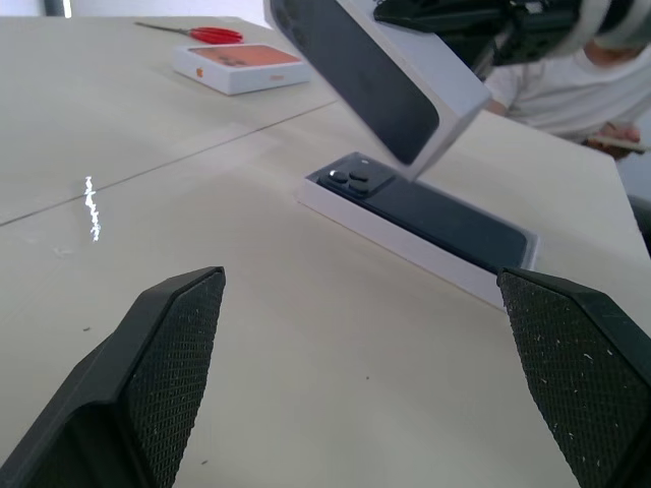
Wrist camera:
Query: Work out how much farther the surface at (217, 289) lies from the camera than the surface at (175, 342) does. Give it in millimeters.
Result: About 27mm.
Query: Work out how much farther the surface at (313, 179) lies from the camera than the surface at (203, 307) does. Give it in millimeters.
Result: About 216mm.
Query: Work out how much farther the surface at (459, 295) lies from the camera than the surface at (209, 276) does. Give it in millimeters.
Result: About 169mm.
